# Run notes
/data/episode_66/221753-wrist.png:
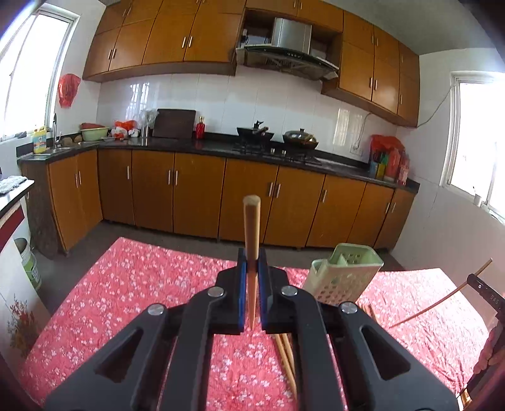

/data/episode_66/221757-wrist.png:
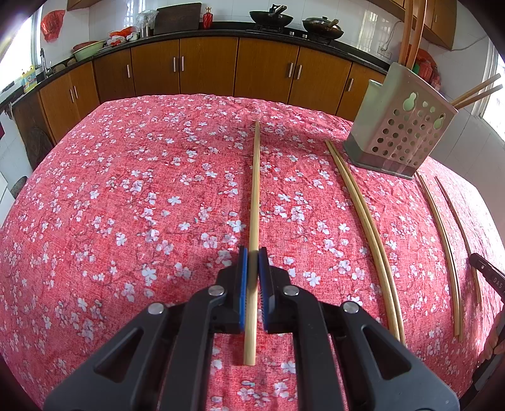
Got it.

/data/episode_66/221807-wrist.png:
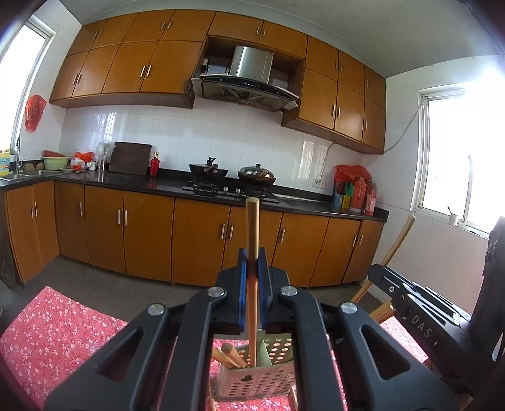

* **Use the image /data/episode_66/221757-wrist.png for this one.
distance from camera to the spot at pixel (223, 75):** 3 ft
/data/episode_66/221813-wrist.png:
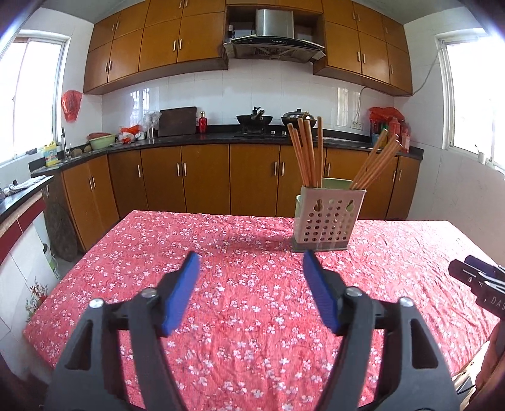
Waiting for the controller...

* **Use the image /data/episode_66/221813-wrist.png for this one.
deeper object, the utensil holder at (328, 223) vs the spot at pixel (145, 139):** The spot at pixel (145, 139)
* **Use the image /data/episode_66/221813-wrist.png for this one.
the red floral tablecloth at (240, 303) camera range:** 1 ft
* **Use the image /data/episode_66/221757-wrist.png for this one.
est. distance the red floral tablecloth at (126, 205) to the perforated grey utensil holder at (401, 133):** 1 ft
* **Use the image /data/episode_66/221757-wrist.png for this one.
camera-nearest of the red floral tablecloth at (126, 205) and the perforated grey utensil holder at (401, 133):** The red floral tablecloth
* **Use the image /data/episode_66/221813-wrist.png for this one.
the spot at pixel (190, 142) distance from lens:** 5 ft
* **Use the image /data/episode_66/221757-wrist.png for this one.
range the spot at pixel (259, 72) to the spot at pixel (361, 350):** 4 ft
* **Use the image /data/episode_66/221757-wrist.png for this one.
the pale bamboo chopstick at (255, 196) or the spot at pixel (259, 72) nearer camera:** The pale bamboo chopstick at (255, 196)
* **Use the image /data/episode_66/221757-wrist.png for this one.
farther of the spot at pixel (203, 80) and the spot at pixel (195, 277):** The spot at pixel (203, 80)
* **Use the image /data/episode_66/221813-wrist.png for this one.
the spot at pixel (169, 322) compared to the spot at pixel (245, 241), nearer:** The spot at pixel (169, 322)
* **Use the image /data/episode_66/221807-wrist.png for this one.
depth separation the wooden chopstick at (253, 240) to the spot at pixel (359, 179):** 5 ft
